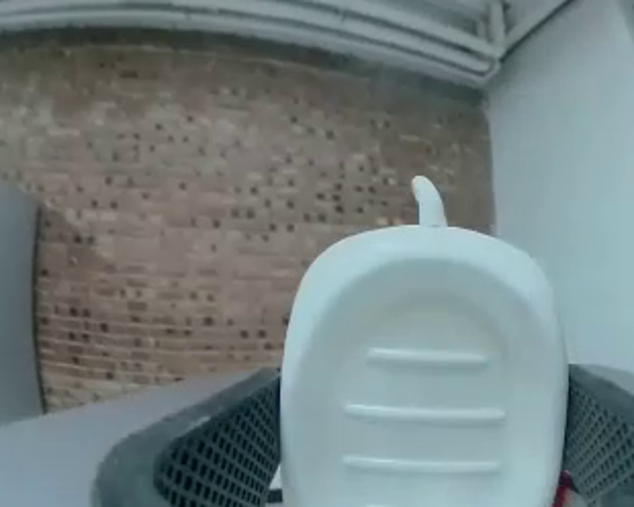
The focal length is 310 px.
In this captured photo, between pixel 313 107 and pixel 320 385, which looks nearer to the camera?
pixel 320 385

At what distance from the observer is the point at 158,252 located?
1536mm

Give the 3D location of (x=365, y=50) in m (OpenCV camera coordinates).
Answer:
(0.225, -1.237, 1.649)

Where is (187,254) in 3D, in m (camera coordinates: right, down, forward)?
(-0.631, 0.011, 1.554)

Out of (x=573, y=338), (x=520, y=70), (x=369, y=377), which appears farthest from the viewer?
(x=520, y=70)

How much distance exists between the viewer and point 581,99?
102.1 centimetres

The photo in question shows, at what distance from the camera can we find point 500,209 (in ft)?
5.689

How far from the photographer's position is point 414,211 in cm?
171.2

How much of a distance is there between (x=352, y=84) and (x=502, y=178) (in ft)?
3.724

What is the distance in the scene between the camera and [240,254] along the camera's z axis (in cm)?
158.5

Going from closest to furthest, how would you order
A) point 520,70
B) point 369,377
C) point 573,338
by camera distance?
point 369,377 → point 573,338 → point 520,70

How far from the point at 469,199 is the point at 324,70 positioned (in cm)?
121.1

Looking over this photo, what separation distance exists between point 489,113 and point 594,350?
1.692 m

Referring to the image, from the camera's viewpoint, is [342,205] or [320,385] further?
[342,205]

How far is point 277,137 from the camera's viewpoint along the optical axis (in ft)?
5.358

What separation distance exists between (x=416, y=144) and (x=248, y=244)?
112.1 cm

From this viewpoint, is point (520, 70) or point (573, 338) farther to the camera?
point (520, 70)

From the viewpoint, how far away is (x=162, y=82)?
5.125 ft

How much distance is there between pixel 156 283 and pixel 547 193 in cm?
205.2

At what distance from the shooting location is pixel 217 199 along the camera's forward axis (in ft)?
5.196

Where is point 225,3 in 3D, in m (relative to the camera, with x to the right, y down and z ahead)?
(-0.547, -1.221, 1.333)

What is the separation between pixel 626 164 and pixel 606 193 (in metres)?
0.165

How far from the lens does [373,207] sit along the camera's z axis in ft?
5.514
